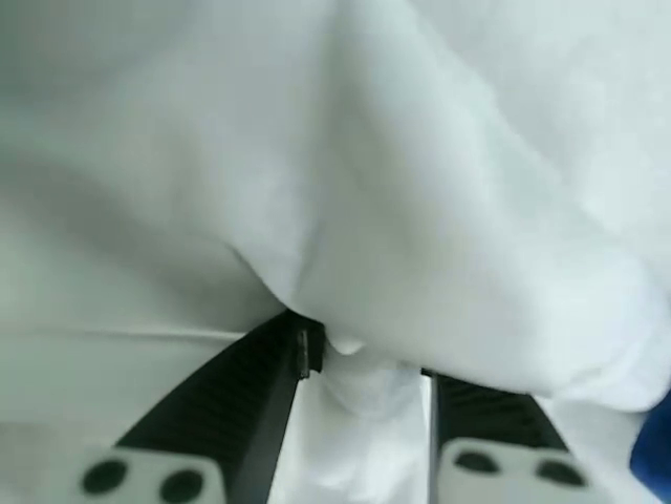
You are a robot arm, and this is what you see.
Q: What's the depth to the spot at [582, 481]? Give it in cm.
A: 7.3 cm
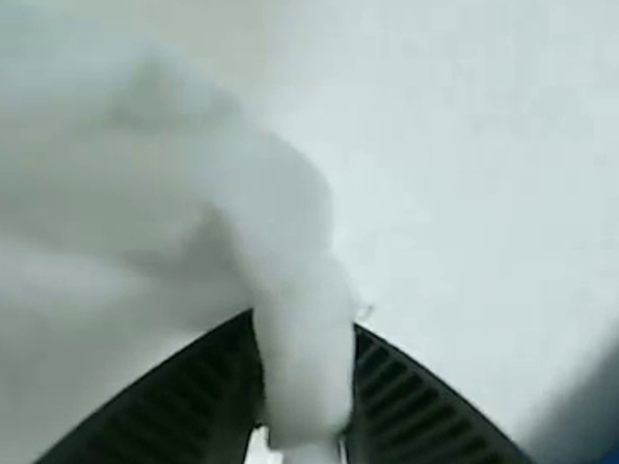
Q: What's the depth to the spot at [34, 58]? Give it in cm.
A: 15.5 cm
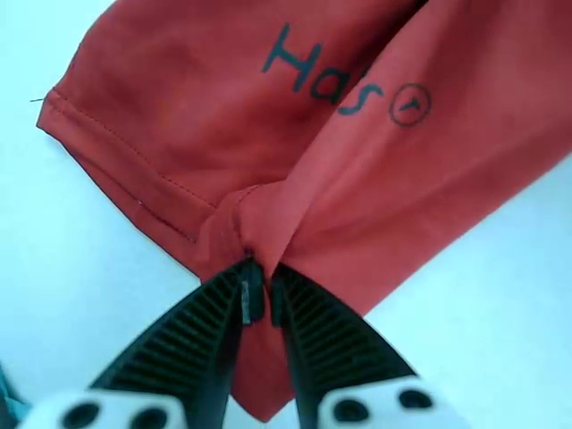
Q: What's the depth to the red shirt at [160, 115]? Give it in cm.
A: 16.7 cm
